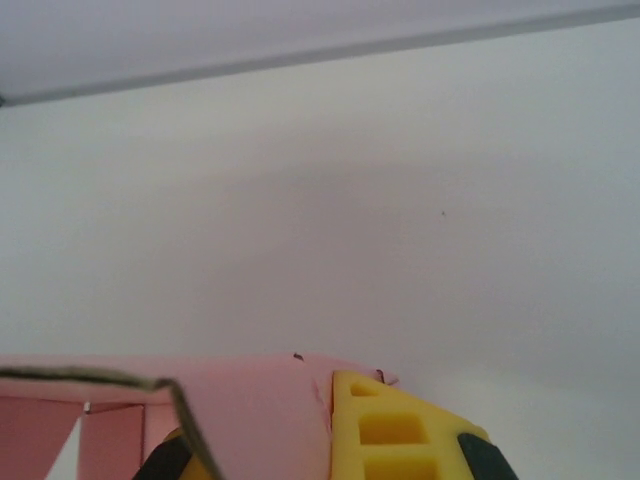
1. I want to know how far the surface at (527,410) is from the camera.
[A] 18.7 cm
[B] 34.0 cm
A
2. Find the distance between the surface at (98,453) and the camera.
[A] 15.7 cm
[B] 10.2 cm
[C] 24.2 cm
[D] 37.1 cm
A
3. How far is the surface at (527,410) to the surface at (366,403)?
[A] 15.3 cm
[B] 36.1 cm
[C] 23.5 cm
A
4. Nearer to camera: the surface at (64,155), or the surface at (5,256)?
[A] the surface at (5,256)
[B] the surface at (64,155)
A
